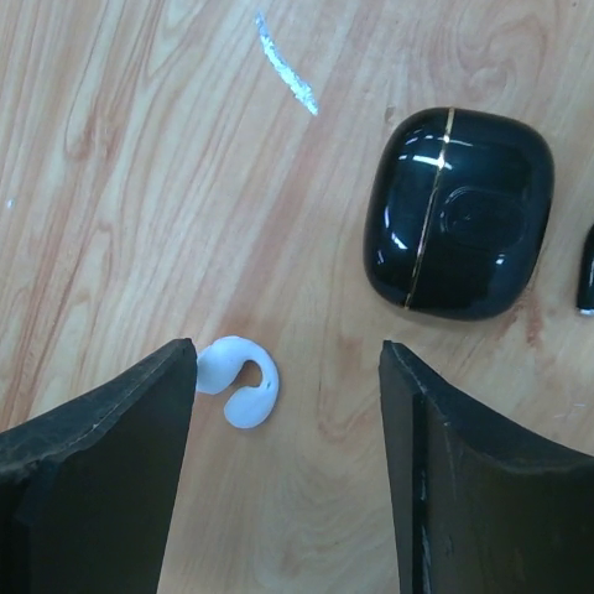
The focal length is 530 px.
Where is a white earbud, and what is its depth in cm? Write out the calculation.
Location: (232, 352)
Edges: (208, 347), (271, 410)
Apparent size = sqrt((271 - 208)^2 + (410 - 347)^2) = 89 px
Actual size ≈ 2.8 cm
Distance = focal length * actual size / apparent size = 530 * 2.8 / 89 = 16.7 cm
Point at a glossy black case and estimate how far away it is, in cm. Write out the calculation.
Location: (465, 173)
Edges: (435, 315), (480, 113)
Apparent size = sqrt((480 - 435)^2 + (315 - 113)^2) = 207 px
Actual size ≈ 5.1 cm
Distance = focal length * actual size / apparent size = 530 * 5.1 / 207 = 13.1 cm
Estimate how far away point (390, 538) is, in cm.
16.7
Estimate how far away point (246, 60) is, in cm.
15.6
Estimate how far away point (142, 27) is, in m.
0.160
